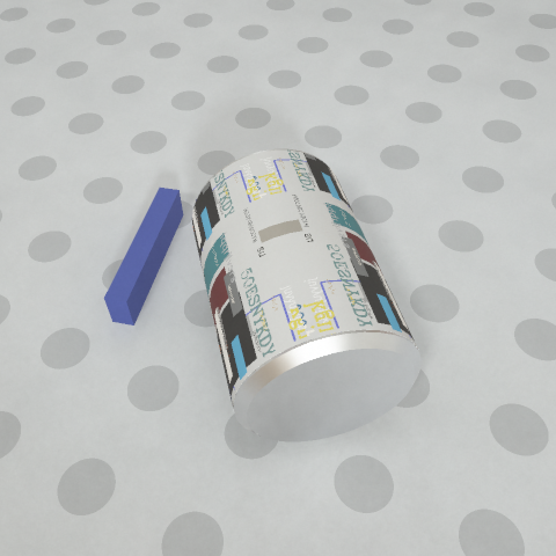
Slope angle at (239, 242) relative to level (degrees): 36
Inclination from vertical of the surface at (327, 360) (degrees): 1
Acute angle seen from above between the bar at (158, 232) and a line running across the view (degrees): 78
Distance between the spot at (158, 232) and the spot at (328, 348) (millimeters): 142
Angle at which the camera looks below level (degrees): 50
